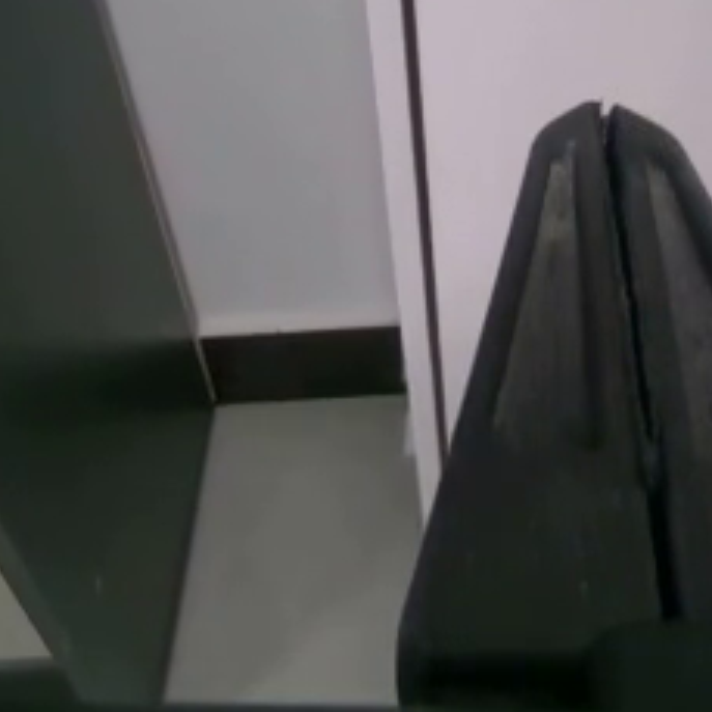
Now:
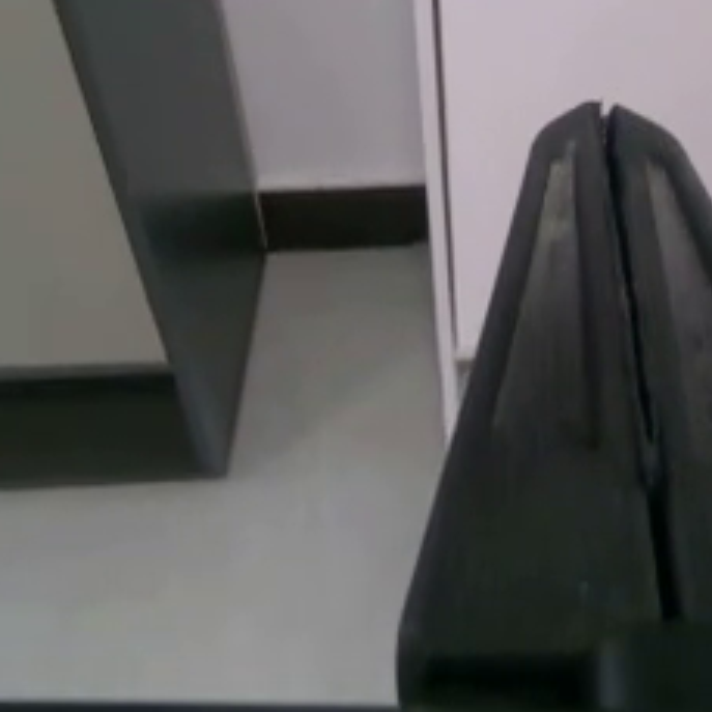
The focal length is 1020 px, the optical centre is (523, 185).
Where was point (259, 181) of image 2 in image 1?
[200, 326]
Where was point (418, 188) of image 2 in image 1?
[393, 328]
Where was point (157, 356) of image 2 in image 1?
[36, 646]
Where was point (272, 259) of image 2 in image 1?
[221, 414]
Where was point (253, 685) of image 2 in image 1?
out of view
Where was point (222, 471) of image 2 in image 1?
out of view
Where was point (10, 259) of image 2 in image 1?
out of view
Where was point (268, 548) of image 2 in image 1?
out of view
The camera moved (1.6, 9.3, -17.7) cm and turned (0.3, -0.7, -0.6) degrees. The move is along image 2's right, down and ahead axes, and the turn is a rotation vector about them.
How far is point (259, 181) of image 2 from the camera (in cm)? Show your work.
Match in image 1: (200, 326)
Lens distortion: small
With the camera's turn undone = (200, 326) rotated by (-0.3, 0.7, 0.6) degrees = (212, 328)
Parallax in y = 328 - 181 = 147 px
Pixels from centre = 328 - 185 = 143 px
Depth = (focal length * move down - pixels from centre * move ahead) / parallax = (1020 * 9.3 - 143 * (-17.7)) / 147 = (9486 - (-2531.1)) / 147 = 12017.1 / 147 = 81.7 cm
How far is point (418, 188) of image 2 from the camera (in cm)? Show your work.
Match in image 1: (393, 328)
Lens distortion: small
With the camera's turn undone = (393, 328) rotated by (-0.3, 0.7, 0.6) degrees = (404, 332)
Parallax in y = 332 - 188 = 144 px
Pixels from centre = 332 - 185 = 147 px
Depth = (focal length * move down - pixels from centre * move ahead) / parallax = (1020 * 9.3 - 147 * (-17.7)) / 144 = (9486 - (-2601.9)) / 144 = 12087.9 / 144 = 83.9 cm
